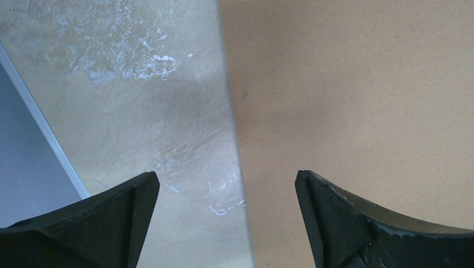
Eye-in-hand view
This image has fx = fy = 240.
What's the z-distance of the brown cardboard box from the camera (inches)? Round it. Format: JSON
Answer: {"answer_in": 8}
